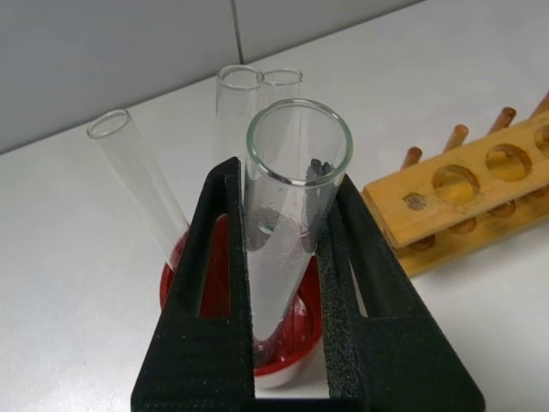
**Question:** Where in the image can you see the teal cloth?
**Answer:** There isn't a teal cloth in this view.

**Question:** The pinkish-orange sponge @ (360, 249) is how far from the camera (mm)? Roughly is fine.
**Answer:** I can't find the pinkish-orange sponge in this picture.

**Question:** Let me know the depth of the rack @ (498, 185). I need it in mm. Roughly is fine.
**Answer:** The rack @ (498, 185) sits about 241 mm away.

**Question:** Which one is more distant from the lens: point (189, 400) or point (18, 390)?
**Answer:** That would be point (18, 390).

